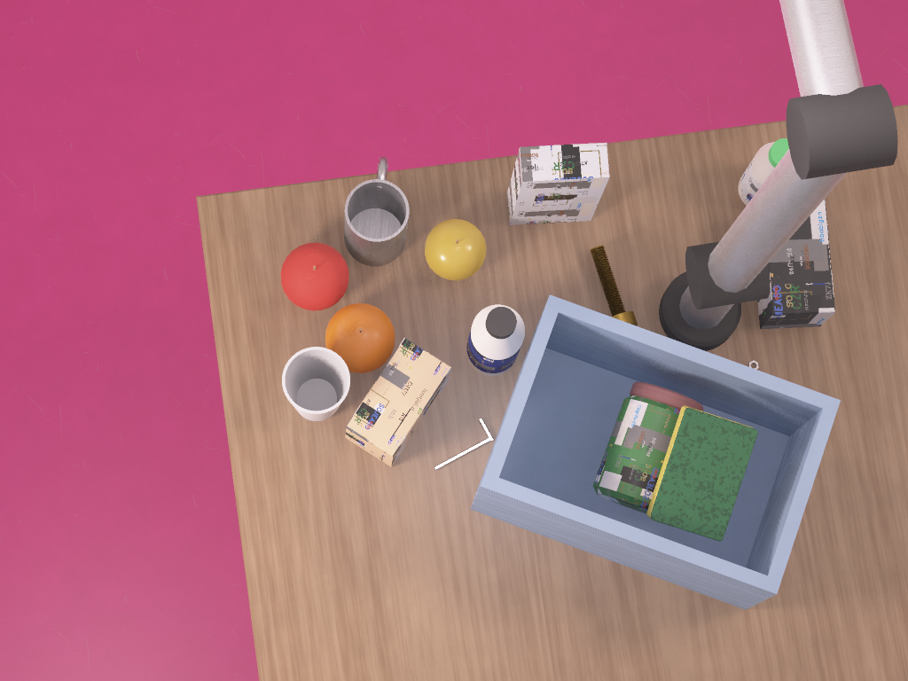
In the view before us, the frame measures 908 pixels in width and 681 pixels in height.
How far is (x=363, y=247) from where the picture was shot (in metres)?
2.333

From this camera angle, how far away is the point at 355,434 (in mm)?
2308

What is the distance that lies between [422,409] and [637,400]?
21.6 centimetres

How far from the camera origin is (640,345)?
7.342ft

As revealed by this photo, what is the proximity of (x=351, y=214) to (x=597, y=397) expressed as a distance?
318mm

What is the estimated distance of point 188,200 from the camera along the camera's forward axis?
331.8cm

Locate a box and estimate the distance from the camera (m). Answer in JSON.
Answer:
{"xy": [801, 278], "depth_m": 2.348}

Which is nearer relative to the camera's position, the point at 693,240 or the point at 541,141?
the point at 693,240

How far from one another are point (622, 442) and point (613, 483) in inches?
1.64

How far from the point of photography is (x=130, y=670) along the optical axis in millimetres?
3178

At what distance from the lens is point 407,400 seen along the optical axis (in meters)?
2.301

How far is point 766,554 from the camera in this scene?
88.34 inches

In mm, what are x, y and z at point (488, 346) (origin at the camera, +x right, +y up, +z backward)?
(34, -6, -2276)

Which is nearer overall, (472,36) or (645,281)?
(645,281)

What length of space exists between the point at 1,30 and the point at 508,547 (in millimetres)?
1403

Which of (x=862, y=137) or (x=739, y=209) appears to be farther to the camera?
(x=739, y=209)

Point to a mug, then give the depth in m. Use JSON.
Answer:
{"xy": [376, 220], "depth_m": 2.408}

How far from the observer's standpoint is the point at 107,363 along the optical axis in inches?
128.48

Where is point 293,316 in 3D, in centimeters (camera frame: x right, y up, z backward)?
(-16.7, 2.5, -238.7)
